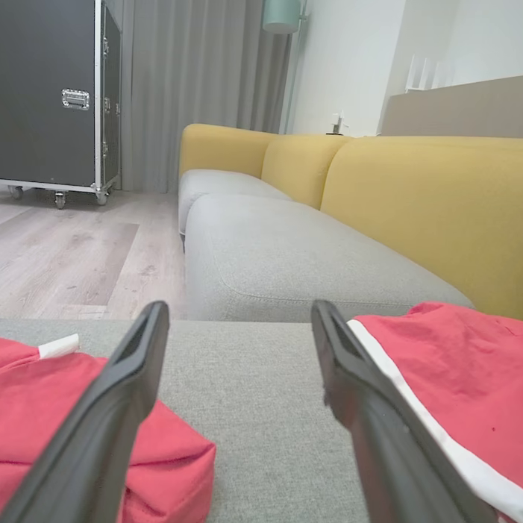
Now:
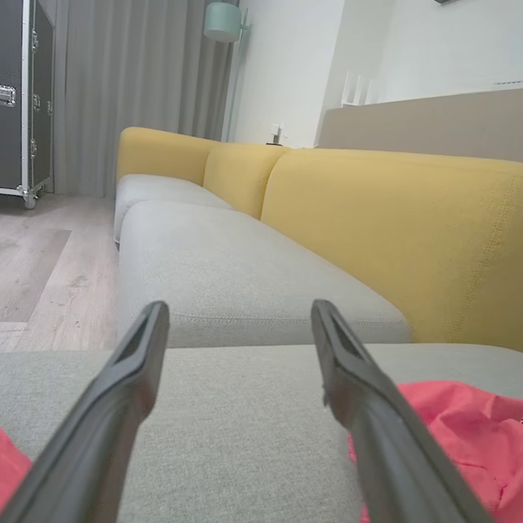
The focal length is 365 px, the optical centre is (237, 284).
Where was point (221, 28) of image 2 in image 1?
[280, 21]
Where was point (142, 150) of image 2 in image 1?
[202, 146]
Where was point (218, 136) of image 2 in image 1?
[276, 128]
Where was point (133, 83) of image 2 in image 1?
[193, 81]
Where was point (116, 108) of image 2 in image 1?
[178, 106]
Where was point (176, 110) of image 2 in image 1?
[235, 105]
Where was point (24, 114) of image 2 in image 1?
[97, 117]
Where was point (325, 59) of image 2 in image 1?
[388, 44]
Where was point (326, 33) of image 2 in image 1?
[389, 18]
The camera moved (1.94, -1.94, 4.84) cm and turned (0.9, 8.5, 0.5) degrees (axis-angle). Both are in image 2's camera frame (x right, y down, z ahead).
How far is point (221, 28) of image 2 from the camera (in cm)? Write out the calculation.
Same point in image 1: (280, 21)
Lens distortion: too large to triangulate
Depth by eye ≈ 272.2 cm
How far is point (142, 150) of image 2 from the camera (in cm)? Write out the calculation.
Same point in image 1: (202, 146)
Lens distortion: small
Corrected for the turn = (202, 146) rotated by (-0.9, -8.5, -0.5) degrees = (145, 150)
Parallax in x = 145 - 142 = 3 px, too small to triangulate
Depth by eye ≈ 256.7 cm
